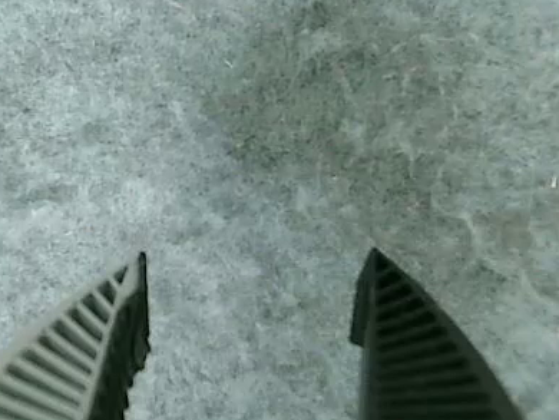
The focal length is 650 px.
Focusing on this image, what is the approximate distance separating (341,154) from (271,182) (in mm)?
20

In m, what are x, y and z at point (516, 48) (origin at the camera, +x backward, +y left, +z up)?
(-0.179, -0.062, 0.043)

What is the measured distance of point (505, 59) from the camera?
0.585ft

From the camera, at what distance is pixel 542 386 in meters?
0.19

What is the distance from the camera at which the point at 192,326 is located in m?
0.18

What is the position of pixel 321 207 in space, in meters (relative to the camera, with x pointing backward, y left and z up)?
(-0.177, -0.011, 0.001)

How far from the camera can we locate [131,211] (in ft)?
0.56

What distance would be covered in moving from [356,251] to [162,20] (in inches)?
3.16

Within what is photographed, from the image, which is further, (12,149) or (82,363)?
(12,149)

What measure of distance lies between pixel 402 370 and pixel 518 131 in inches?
4.04

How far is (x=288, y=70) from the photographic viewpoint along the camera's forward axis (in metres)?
0.17

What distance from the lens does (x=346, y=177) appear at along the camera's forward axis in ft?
0.58

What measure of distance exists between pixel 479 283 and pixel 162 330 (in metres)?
0.09

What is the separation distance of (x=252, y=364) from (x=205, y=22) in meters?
0.09

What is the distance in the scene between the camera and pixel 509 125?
0.591 ft

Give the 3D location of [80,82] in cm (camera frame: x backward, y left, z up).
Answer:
(-16.7, 5.2, 3.4)

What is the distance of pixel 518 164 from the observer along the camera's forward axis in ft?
0.60

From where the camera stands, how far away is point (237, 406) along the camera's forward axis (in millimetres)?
180

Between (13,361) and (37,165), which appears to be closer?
(13,361)

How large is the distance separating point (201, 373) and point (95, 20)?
99 mm
